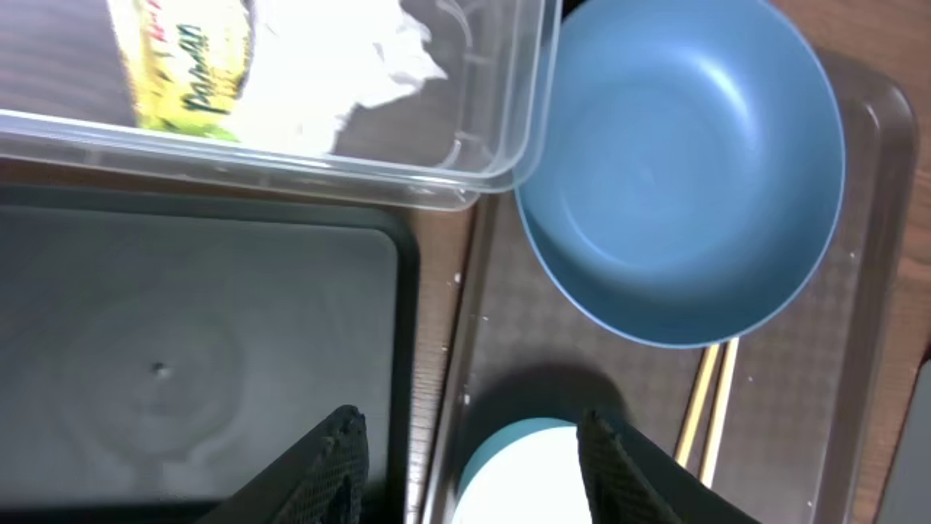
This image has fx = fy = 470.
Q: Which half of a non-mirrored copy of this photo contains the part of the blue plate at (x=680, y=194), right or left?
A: right
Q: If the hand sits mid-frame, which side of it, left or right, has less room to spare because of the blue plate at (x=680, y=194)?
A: right
